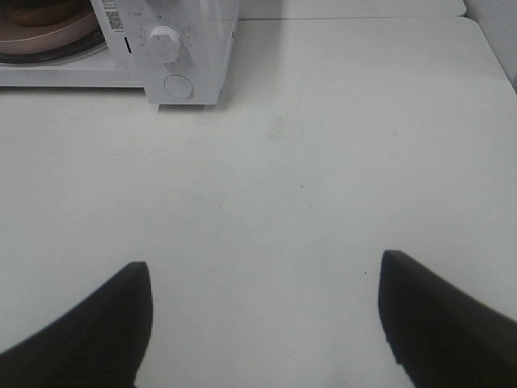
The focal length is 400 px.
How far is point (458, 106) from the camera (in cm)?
53.0
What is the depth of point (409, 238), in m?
0.407
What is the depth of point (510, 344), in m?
0.070
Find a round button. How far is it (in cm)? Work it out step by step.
Pixel: (178, 86)
Opposite edges: (165, 86), (192, 86)
Apparent span = 192 − 165 = 27 px
True span ≈ 3.5 cm
Depth = focal length × true span ÷ apparent span = 400 × 3.5 ÷ 27 = 51.9 cm
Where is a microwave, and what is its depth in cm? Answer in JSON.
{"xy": [167, 48], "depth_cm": 45.1}
